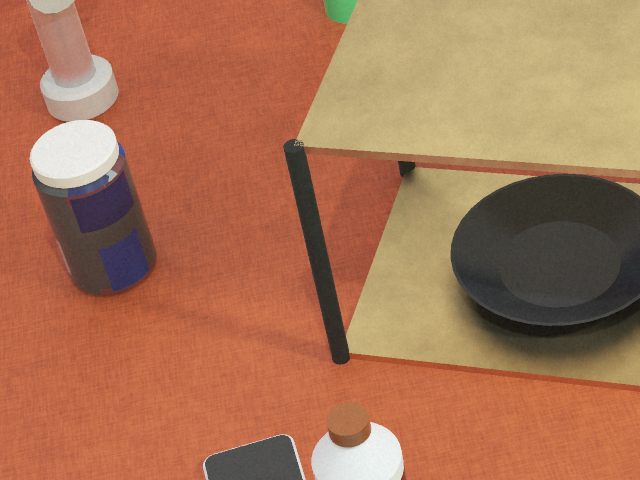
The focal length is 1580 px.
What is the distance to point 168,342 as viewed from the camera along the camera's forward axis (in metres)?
1.365

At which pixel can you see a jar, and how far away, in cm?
(93, 207), 134.1 cm

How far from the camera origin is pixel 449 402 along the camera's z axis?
1267mm

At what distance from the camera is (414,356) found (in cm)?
129.8

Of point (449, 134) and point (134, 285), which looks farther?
point (134, 285)

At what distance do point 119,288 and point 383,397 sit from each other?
10.88 inches

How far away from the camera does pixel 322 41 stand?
1.642m

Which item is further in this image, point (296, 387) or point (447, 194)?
point (447, 194)

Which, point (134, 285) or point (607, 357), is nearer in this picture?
point (607, 357)

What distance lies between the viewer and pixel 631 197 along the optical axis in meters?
1.359

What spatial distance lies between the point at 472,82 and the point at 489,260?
22.3 centimetres

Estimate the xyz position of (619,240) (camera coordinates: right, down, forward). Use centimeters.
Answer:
(25.6, 0.0, 134.8)

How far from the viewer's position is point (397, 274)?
1370 mm

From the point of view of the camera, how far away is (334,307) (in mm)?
1269

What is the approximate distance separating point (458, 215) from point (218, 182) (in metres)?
0.243

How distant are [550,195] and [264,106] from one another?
33.5 cm

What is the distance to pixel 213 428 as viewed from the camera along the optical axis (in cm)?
128.7

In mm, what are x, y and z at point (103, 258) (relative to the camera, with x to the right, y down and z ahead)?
(-190, 16, 1380)
